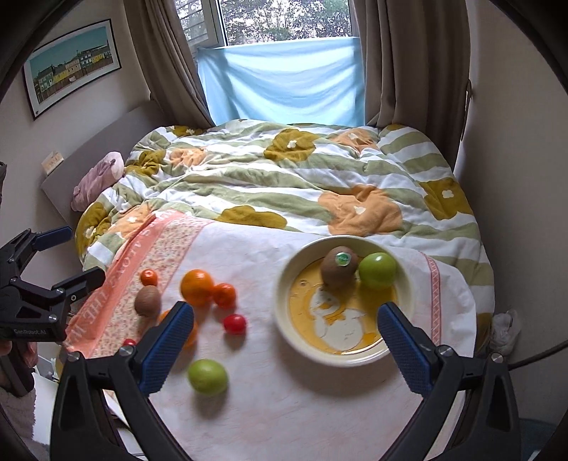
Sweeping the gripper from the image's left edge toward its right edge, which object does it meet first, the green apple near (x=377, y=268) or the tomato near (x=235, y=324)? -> the tomato
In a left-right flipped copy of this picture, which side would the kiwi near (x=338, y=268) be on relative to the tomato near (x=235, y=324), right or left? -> left
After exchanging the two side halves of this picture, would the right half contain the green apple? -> no
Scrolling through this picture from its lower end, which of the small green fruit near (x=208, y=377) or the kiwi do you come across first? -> the small green fruit
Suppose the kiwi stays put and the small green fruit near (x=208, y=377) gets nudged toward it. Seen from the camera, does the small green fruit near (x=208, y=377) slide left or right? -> right
